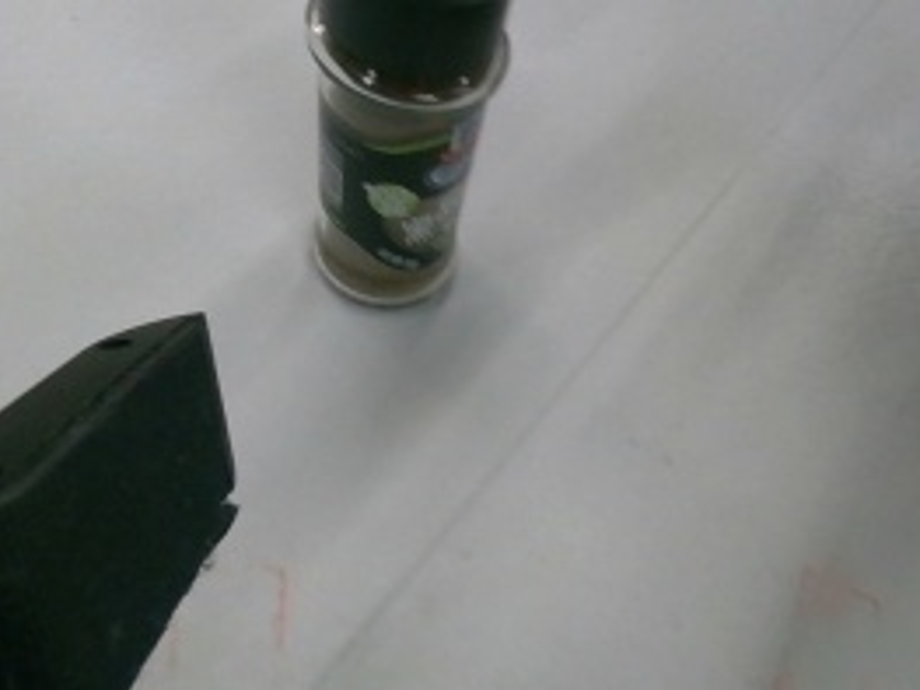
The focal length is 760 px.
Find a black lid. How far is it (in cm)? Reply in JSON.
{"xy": [425, 43], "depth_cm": 14.3}
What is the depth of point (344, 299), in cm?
21.5
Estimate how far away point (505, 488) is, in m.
0.202
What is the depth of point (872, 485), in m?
0.233
